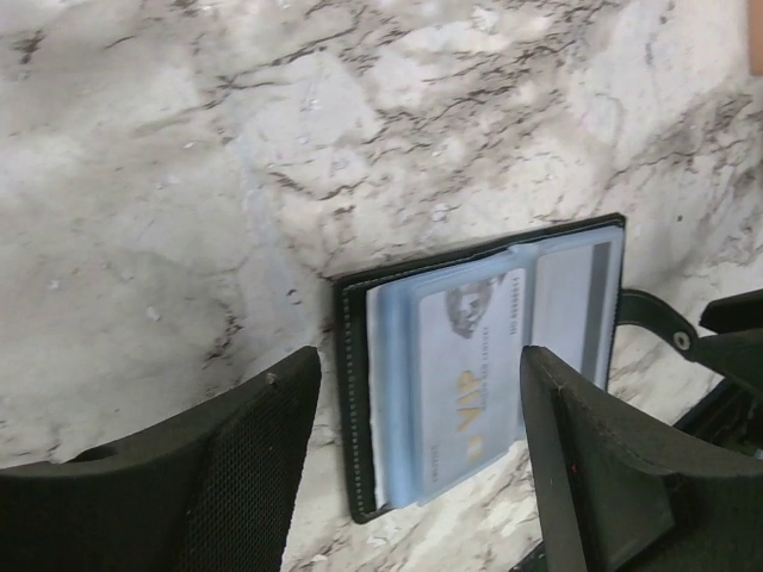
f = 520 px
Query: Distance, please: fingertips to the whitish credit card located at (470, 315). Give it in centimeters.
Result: It's 4.9 cm.
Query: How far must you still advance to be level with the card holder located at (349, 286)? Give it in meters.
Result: That'd be 0.029 m.
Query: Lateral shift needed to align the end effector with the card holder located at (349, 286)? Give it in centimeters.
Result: 2.4 cm to the left, roughly.
